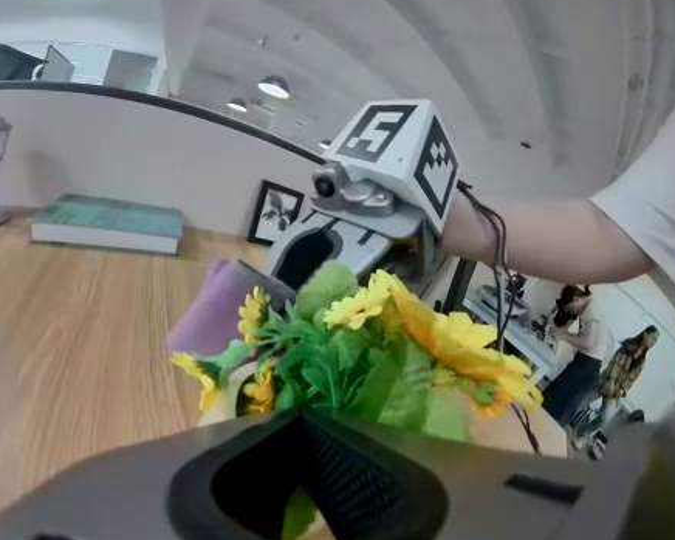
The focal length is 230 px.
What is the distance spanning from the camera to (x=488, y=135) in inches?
162.55

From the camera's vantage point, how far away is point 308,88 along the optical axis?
4.632 meters

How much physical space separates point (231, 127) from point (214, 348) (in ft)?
1.600

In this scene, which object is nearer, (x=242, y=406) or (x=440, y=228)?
(x=242, y=406)

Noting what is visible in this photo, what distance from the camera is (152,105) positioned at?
1.018 feet

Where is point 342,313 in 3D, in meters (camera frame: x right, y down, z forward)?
(0.003, 0.021, 0.113)

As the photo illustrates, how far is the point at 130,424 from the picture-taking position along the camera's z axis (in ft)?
0.332

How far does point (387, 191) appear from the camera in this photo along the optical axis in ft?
0.497

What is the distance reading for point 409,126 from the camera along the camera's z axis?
5.26 inches

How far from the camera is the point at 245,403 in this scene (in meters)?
0.101

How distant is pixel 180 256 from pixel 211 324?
0.993ft

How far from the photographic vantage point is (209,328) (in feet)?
0.371

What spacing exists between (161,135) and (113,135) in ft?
0.311

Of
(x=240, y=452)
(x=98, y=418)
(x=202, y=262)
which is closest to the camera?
(x=240, y=452)

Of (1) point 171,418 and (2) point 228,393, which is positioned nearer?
(2) point 228,393

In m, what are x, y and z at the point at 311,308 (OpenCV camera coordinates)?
(-0.014, 0.021, 0.126)

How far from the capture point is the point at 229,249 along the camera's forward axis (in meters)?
0.453

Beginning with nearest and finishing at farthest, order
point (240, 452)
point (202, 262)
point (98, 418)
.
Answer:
point (240, 452), point (98, 418), point (202, 262)

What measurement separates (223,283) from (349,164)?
115 mm

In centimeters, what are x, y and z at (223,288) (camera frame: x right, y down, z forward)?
(-6.2, 1.0, 11.8)

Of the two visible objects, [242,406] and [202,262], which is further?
[202,262]

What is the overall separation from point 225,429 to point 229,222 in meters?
0.529

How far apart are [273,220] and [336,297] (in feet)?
1.589
